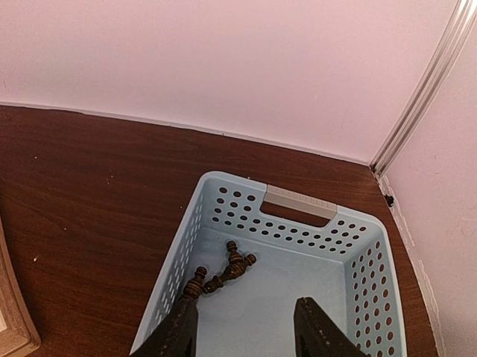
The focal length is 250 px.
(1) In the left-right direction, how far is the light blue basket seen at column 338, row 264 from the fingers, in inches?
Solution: 4.8 inches right
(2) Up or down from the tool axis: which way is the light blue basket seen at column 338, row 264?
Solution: Down
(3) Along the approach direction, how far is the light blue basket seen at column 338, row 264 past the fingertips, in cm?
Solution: Approx. 16.4 centimeters
